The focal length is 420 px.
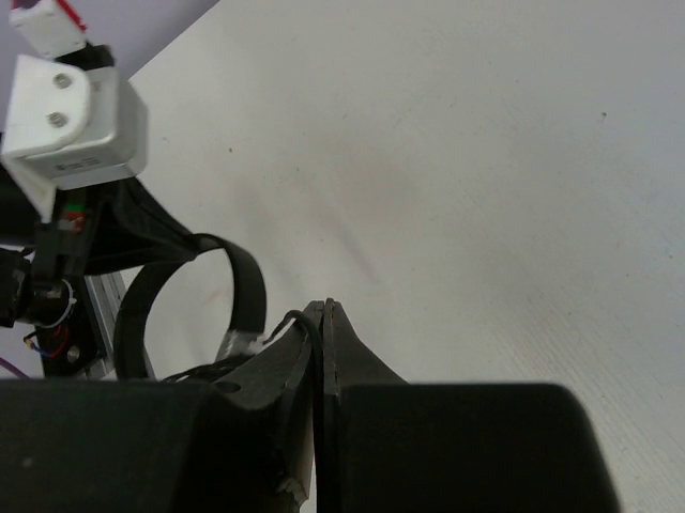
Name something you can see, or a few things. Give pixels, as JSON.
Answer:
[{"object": "strand", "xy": [304, 324]}]

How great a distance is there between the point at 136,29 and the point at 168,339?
0.472m

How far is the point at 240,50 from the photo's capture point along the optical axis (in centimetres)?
57.6

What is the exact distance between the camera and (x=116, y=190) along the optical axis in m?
0.220

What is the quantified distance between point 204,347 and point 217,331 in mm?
23

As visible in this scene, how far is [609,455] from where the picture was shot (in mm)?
311

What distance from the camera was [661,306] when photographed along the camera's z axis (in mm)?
326

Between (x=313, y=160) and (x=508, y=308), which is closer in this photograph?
(x=508, y=308)

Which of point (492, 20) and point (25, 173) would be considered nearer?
point (25, 173)

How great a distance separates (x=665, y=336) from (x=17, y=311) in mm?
626

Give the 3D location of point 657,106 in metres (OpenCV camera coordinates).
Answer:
(0.280, -0.139, 0.368)

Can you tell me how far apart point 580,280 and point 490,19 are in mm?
300

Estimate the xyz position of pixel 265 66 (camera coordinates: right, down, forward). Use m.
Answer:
(-0.101, -0.259, 0.550)

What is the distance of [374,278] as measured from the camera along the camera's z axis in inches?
16.37

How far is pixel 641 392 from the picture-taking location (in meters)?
0.315

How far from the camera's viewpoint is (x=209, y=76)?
22.94 inches

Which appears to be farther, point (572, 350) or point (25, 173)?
point (572, 350)

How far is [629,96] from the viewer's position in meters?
0.379
